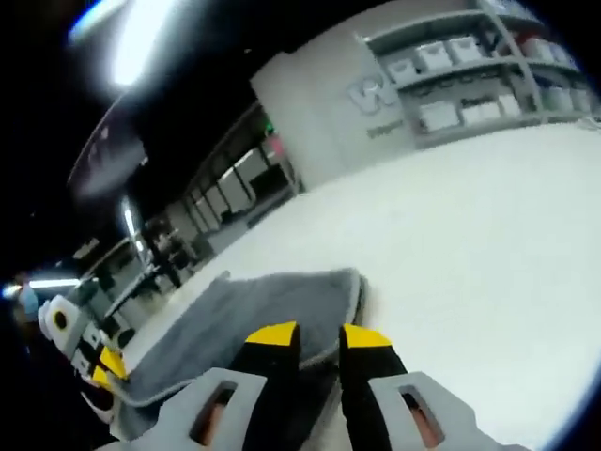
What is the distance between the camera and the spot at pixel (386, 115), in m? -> Looks like 1.984 metres.
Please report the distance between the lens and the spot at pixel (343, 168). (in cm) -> The camera is 248.5 centimetres from the spot at pixel (343, 168).
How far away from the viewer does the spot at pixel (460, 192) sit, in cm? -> Around 24.7 centimetres.
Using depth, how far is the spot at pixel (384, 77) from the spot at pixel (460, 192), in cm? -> Straight line: 174.9 centimetres.
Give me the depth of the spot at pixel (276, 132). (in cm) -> Its depth is about 253.0 centimetres.
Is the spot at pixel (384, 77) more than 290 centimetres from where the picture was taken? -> no
